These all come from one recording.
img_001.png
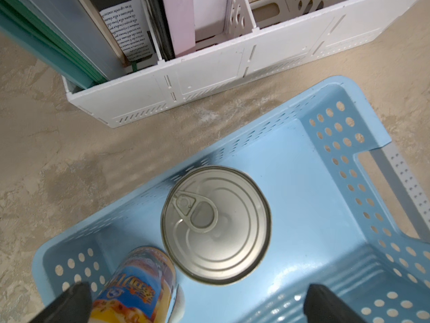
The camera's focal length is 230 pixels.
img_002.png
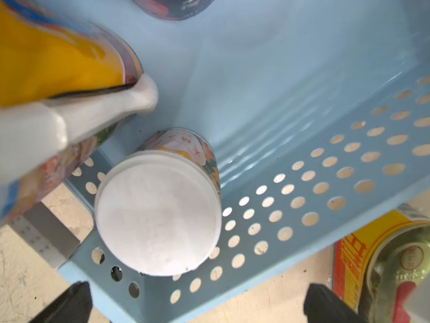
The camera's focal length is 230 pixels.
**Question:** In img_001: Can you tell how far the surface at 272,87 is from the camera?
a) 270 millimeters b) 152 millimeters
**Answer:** a

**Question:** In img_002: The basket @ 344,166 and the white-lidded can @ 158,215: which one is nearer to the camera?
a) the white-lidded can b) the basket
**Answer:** a

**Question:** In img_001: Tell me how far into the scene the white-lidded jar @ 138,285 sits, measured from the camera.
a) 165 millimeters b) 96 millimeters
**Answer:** a

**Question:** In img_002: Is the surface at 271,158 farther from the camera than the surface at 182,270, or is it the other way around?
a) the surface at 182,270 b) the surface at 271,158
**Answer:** b

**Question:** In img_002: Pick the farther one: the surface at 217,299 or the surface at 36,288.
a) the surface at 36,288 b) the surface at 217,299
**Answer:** a

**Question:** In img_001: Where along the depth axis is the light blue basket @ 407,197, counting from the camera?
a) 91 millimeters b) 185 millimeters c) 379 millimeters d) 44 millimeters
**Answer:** b

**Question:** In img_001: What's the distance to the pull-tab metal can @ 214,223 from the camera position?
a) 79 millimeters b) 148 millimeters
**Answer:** b

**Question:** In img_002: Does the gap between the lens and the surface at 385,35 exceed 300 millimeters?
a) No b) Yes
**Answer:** a

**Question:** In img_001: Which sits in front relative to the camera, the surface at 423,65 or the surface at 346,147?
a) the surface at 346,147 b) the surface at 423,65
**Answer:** a

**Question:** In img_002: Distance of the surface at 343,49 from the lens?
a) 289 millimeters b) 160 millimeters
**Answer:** b

